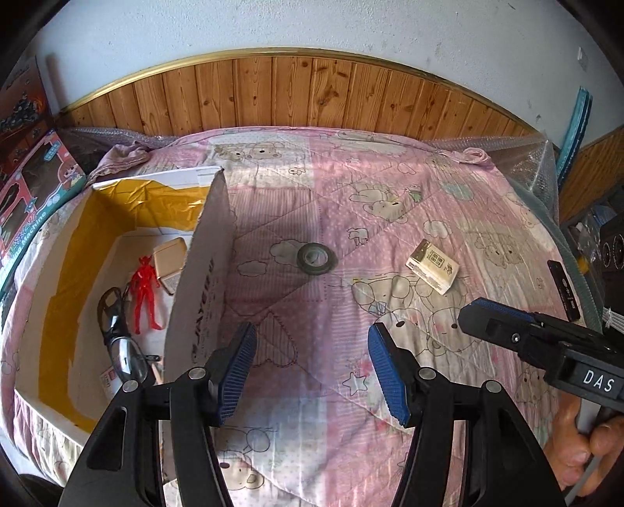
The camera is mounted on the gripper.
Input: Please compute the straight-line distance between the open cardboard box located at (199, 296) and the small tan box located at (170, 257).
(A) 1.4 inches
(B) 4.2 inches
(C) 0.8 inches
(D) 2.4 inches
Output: (B)
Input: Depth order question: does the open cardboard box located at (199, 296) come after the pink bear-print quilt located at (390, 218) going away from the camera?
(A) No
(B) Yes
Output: (A)
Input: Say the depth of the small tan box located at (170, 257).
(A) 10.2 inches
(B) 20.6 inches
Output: (A)
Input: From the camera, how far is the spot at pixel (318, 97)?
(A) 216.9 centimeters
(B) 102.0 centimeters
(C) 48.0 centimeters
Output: (C)
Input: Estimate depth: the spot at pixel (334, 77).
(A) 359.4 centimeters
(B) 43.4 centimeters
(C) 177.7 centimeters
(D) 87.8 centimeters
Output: (B)
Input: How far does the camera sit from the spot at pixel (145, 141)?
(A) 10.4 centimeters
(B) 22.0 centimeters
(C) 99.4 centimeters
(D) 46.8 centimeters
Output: (D)
